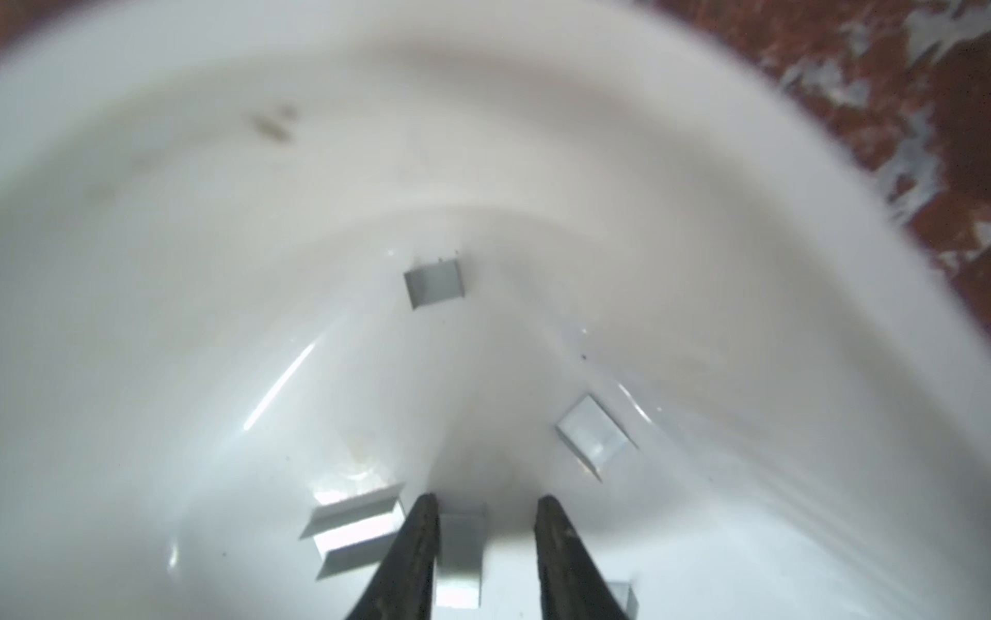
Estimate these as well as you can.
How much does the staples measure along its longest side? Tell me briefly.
About 0.014 meters, I think.
